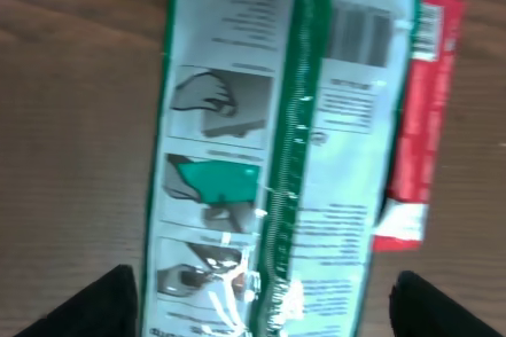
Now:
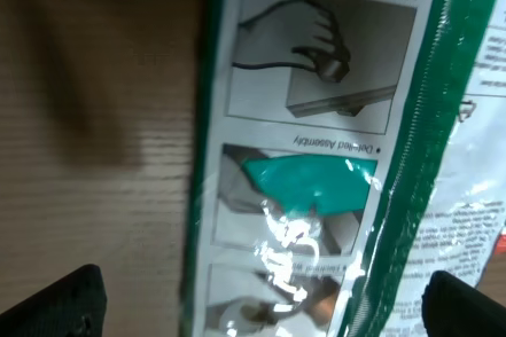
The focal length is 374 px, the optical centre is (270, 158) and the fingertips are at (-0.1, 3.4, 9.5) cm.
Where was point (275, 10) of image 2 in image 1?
[194, 79]
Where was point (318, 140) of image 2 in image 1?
[222, 152]
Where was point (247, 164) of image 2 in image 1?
[179, 166]
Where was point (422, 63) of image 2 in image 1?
[281, 108]
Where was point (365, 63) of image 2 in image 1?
[247, 107]
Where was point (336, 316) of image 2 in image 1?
[245, 284]
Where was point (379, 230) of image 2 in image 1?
[266, 216]
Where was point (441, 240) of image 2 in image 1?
[318, 230]
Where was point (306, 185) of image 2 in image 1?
[216, 181]
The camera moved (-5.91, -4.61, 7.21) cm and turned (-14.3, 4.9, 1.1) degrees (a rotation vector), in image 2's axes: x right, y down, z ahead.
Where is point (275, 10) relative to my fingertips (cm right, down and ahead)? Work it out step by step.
In image 1: (194, 79)
Lens distortion: small
With the camera's turn undone = (194, 79) rotated by (14.3, -4.9, -1.1) degrees = (149, -27)
Disparity in x = 149 − 275 = -126 px
Pixels from centre = 149 − 270 = -121 px
Depth = (focal length × move right − pixels from centre × move ahead) / disparity = (374 × (-5.91) − (-121) × 7.21) / (-126) = (-2210.34 − (-872.41)) / (-126) = -1337.93 / (-126) = 10.6 cm
Right of the camera = (x − centre x) × depth / focal length = (275 − 270) × 10.6 / 374 = 0.1 cm
Down from the camera = (y − centre y) × depth / focal length = (10 − 158) × 10.6 / 374 = -4.2 cm
Offset = (right, down, depth) − fingertips = (0.1, -4.2, 10.6) − (-0.1, 3.4, 9.5) = (0.2, -7.6, 1.1) cm
Between the fingers? no
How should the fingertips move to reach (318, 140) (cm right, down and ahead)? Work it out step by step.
In image 1: (222, 152)
Lens distortion: small
With the camera's turn undone = (222, 152) rotated by (14.3, -4.9, -1.1) degrees = (185, 57)
Disparity in x = 185 − 318 = -133 px
Pixels from centre = 185 − 270 = -85 px
Depth = (focal length × move right − pixels from centre × move ahead) / disparity = (374 × (-5.91) − (-85) × 7.21) / (-133) = (-2210.34 − (-612.85)) / (-133) = -1597.49 / (-133) = 12.0 cm
Right of the camera = (x − centre x) × depth / focal length = (318 − 270) × 12.0 / 374 = 1.5 cm
Down from the camera = (y − centre y) × depth / focal length = (140 − 158) × 12.0 / 374 = -0.6 cm
Offset = (right, down, depth) − fingertips = (1.5, -0.6, 12.0) − (-0.1, 3.4, 9.5) = (1.6, -4.0, 2.5) cm
Between the fingers? no
